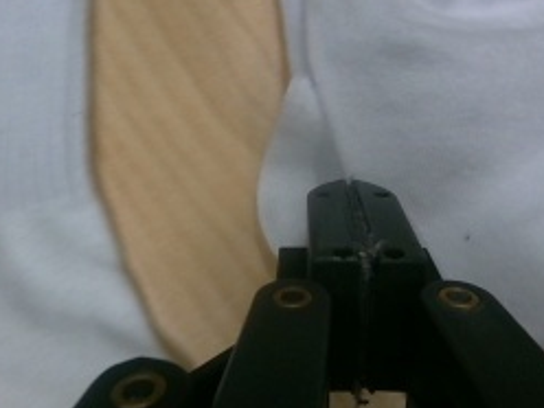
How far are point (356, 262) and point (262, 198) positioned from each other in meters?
0.042

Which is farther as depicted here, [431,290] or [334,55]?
[334,55]

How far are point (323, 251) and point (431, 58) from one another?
0.052 m

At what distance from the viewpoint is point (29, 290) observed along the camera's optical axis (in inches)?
4.19

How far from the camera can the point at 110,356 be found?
4.07 inches

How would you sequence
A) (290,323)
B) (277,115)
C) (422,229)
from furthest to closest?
(277,115)
(422,229)
(290,323)

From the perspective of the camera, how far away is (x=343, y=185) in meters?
0.098

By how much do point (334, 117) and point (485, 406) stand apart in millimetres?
65

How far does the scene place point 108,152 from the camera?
0.118m

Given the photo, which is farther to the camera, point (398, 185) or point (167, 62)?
point (167, 62)

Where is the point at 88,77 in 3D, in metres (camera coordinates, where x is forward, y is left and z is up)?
(0.123, 0.046, 0.032)

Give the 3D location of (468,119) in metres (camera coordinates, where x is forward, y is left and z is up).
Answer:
(0.098, -0.041, 0.018)

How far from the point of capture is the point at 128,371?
0.062 metres

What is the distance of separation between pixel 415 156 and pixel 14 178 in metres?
0.090

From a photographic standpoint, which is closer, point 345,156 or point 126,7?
point 345,156

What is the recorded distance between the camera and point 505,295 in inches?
3.59

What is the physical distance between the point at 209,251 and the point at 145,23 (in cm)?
6.3

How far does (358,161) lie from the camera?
0.099 meters

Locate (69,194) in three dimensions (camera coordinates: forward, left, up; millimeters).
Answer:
(113, 47, 2)

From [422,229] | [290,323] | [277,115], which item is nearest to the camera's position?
[290,323]

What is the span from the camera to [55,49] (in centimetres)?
12.2

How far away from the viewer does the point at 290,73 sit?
121mm

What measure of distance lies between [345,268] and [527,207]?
0.145ft
